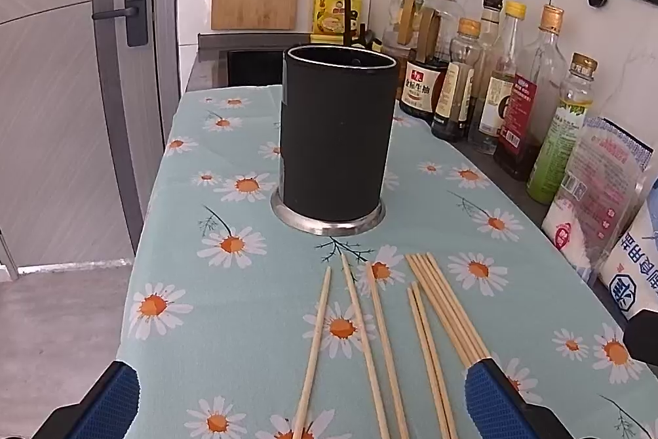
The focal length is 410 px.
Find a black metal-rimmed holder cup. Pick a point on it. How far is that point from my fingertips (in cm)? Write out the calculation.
Where the fingertips would meet: pixel (306, 357), depth ≈ 13.1 cm
Black metal-rimmed holder cup: pixel (338, 92), depth ≈ 31.2 cm
Ahead = object depth − fingertip depth = 31.2 − 13.1 = 18.1 cm
Right of the fingertips ≈ 2.6 cm
Down from the fingertips ≈ -16.5 cm
Distance = √(ahead² + right² + down²) = √(18.1² + 2.6² + (-16.5)²) = 24.6 cm
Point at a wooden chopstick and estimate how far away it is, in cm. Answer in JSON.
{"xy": [320, 314], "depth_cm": 31.0}
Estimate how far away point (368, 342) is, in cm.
29.1
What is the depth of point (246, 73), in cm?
110.9
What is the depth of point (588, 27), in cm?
37.9
